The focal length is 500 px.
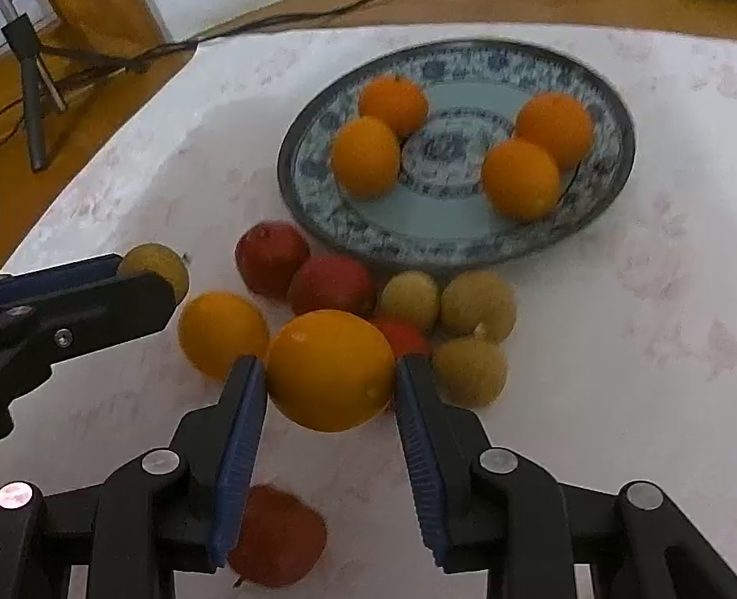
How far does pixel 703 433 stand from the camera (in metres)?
0.14

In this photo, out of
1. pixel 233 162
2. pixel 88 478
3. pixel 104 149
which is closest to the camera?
pixel 88 478

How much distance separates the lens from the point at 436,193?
22.4 centimetres

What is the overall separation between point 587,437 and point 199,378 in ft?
0.50

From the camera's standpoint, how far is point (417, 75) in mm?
277

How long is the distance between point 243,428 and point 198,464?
15mm

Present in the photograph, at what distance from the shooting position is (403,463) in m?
0.16

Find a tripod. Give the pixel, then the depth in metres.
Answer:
[22,38], 0.346 metres

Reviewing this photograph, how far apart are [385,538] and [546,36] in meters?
0.32

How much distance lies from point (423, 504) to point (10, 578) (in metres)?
0.07

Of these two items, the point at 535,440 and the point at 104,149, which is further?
the point at 104,149

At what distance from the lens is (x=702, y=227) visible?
18.1cm

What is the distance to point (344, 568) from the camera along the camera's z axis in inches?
5.73

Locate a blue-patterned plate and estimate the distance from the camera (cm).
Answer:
(461, 55), 27.3 cm

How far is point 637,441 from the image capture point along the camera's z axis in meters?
0.14

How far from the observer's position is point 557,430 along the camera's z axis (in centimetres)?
15.6

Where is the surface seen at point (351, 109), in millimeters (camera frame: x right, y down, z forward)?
(-9, -109, 272)

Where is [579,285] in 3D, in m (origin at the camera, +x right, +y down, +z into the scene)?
(0.084, -0.004, 0.184)

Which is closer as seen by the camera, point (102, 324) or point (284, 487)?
point (102, 324)
